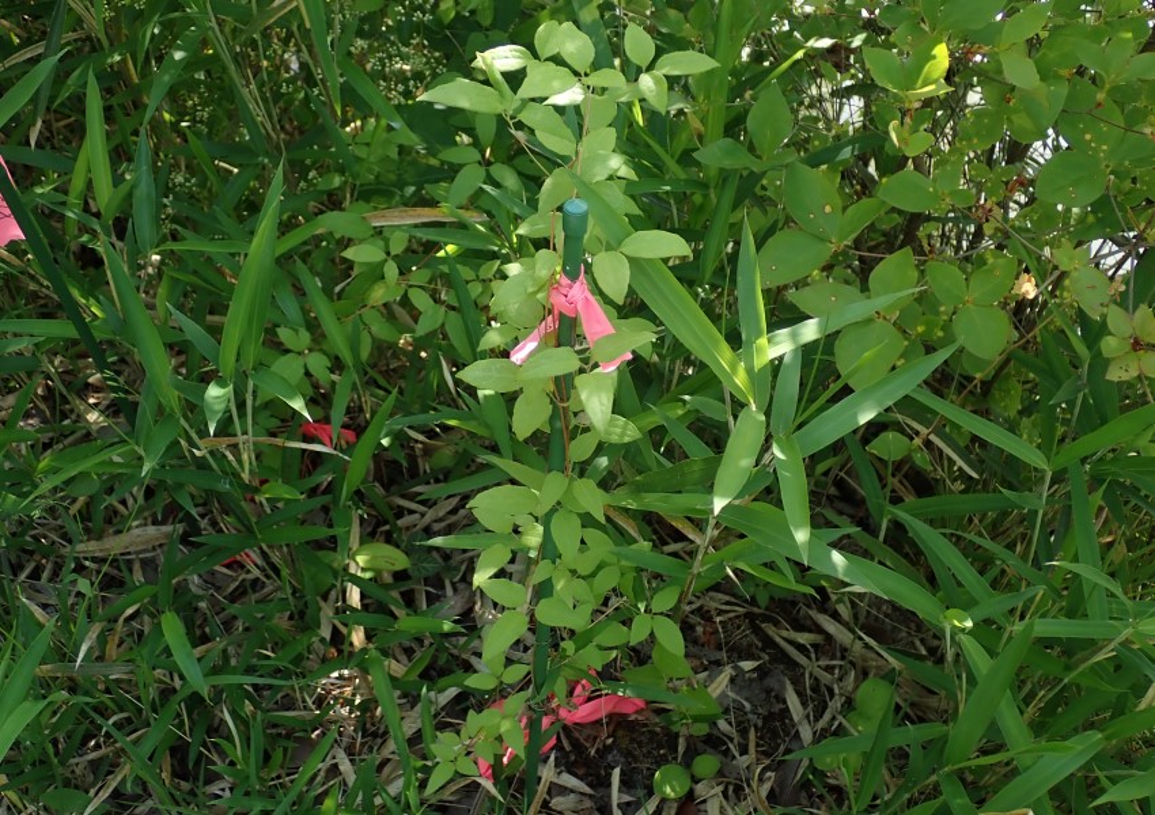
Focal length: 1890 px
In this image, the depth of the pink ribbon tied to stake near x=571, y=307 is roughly 1.70 m.
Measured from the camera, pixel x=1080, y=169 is 2.03 m away.
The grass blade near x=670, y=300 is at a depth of 1.78 m.
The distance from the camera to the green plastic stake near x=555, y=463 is 1.90 m.
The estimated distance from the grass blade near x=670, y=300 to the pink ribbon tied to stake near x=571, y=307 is 0.12 m.
